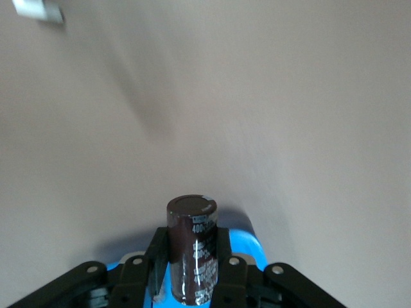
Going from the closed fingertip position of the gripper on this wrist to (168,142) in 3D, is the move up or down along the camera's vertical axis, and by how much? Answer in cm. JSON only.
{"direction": "up", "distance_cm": 7.8}

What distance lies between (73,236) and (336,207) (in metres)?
0.345

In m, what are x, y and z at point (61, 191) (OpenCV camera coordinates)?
(-0.176, 0.043, 0.299)

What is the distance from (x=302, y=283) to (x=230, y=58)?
0.686 feet

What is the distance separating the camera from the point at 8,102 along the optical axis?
256 mm

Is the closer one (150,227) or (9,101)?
(9,101)

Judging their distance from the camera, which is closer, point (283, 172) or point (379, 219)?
point (283, 172)

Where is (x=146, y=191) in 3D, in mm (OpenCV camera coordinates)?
(-75, 43, 303)

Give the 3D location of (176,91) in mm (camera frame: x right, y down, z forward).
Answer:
(-32, -67, 257)

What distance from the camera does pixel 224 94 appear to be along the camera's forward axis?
0.852 ft

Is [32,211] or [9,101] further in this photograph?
[32,211]

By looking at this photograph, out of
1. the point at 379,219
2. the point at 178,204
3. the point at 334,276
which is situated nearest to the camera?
the point at 178,204

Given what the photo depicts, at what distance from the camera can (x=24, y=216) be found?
311mm

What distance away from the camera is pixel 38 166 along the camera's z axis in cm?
28.6

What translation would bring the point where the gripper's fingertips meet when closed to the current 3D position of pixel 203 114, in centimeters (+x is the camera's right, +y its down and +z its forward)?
(0.6, -10.8, 10.3)

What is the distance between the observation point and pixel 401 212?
326 mm

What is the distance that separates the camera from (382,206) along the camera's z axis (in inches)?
12.67

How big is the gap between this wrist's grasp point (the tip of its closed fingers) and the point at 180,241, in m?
0.025

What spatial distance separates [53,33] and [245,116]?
204 millimetres

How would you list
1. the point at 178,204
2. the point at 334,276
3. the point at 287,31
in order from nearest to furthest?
the point at 178,204
the point at 287,31
the point at 334,276

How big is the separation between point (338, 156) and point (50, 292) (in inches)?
11.66

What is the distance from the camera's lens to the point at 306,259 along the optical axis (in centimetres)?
35.3

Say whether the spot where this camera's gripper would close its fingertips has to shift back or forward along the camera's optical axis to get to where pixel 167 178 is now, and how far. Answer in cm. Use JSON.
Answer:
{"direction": "forward", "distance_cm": 13.2}

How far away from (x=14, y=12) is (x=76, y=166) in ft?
0.517

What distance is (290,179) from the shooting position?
302mm

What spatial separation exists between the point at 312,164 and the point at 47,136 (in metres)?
0.302

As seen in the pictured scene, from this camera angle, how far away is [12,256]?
1.103 ft
